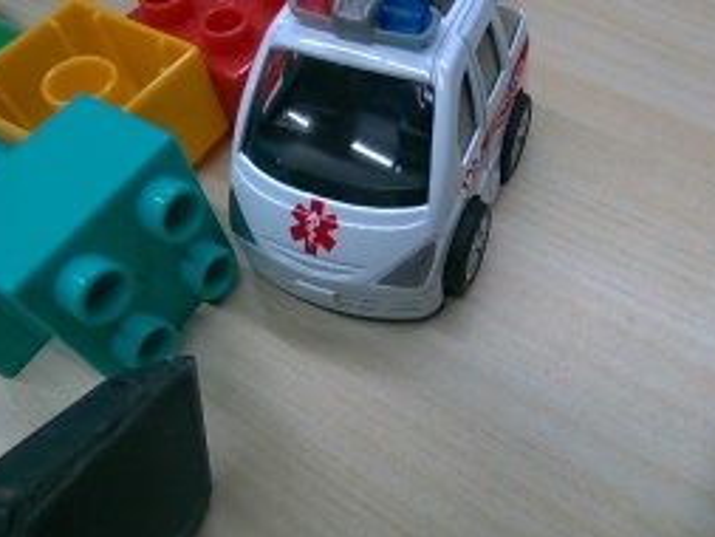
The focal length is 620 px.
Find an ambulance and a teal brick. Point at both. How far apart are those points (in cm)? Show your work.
Ambulance: at (388, 156), depth: about 9.3 cm
Teal brick: at (60, 233), depth: about 8.1 cm
Gap in the image plane: about 4.5 cm
Depth gap = 9.3 - 8.1 = 1.2 cm
Straight-line distance = sqrt(gap in the image plane^2 + depth gap^2) = sqrt(4.5^2 + 1.2^2) = 4.7 cm
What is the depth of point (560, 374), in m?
0.11
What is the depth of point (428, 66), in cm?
8.7
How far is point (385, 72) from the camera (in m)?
0.09
